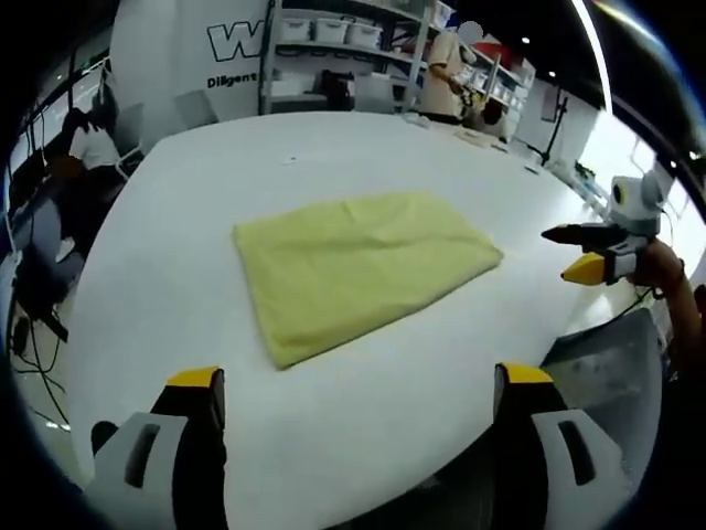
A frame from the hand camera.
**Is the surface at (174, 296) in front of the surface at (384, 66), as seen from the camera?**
yep

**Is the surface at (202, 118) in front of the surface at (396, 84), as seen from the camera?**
yep

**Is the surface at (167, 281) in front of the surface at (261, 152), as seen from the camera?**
yep

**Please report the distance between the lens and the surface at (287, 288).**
about 24.8 cm

